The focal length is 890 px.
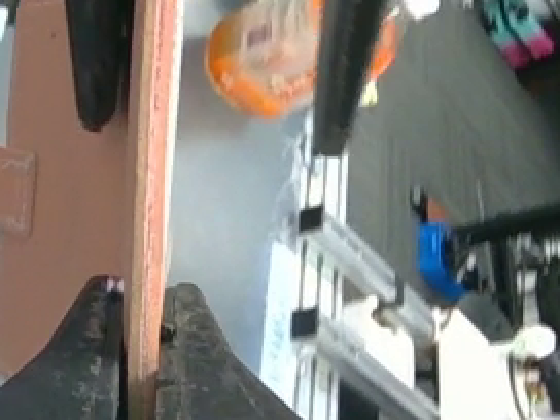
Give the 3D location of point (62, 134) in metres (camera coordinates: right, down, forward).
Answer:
(-0.045, -0.015, 0.178)

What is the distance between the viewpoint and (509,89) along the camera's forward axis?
16.536ft

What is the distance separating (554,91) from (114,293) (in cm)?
565.1

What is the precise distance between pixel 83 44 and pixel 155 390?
7.5 centimetres

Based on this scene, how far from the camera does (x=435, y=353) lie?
103.4 centimetres

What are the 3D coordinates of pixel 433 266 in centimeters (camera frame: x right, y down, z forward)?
(53.7, 20.2, 333.5)

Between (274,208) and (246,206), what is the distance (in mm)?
50

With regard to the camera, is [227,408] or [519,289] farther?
[519,289]

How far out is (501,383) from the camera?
101.4 cm

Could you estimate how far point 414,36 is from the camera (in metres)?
3.938

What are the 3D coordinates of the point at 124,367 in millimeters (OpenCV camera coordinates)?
(-18, 18, 100)

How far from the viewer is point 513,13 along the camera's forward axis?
4740 mm

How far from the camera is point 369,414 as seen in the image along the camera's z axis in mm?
967

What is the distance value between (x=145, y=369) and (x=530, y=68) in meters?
5.100

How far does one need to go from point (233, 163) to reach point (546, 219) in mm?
2855

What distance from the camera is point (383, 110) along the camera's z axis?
11.122 feet

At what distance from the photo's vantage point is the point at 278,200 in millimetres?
863

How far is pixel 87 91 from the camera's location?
15.3 centimetres

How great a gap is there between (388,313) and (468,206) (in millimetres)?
3024
